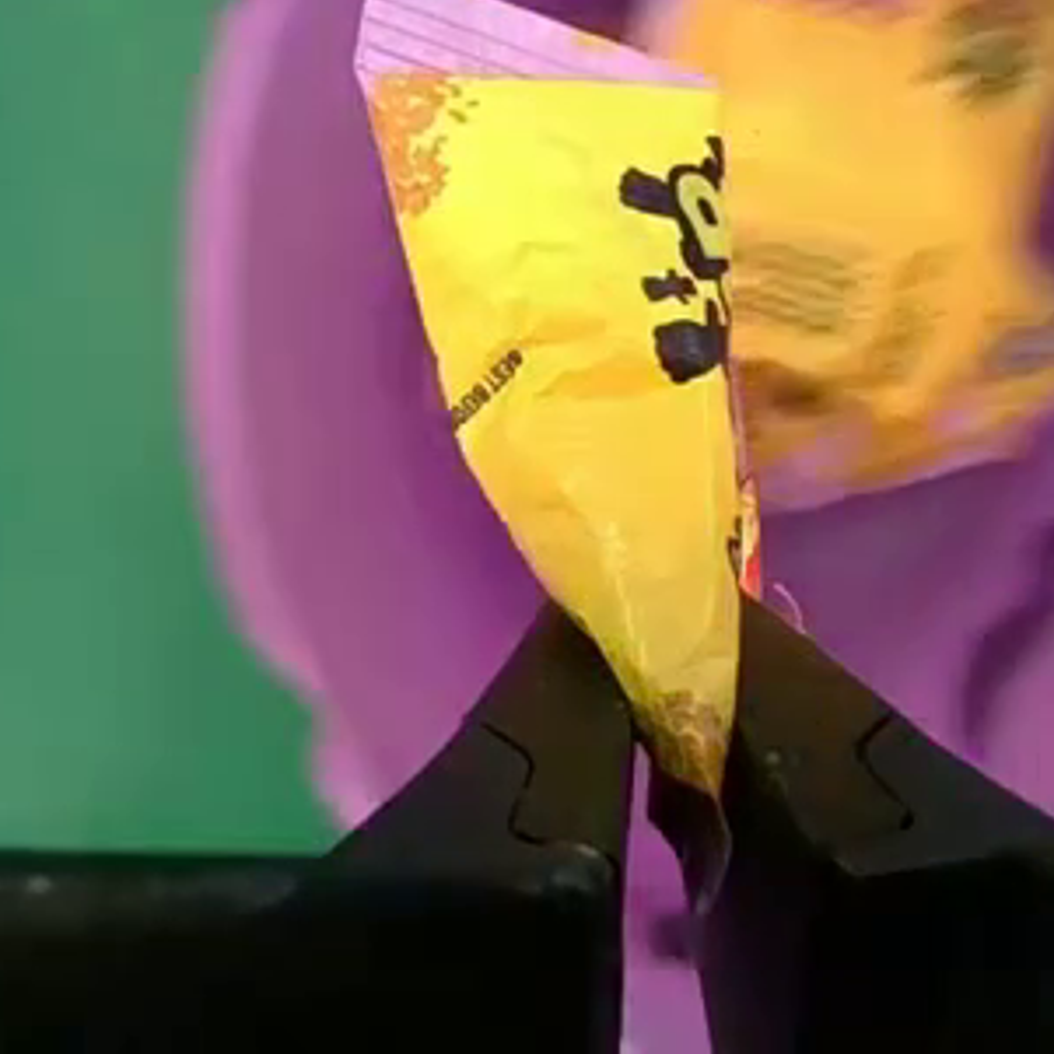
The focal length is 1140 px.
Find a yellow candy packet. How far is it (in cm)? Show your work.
Location: (544, 131)
Edge pixels: (517, 7), (716, 795)
Apparent size = sqrt((716 - 517)**2 + (795 - 7)**2) = 813 px
True size ~ 6.3 cm
Distance = focal length * true size / apparent size = 1140 * 6.3 / 813 = 8.8 cm
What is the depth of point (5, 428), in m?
0.229
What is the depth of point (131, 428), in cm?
23.1
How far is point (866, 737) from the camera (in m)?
0.070
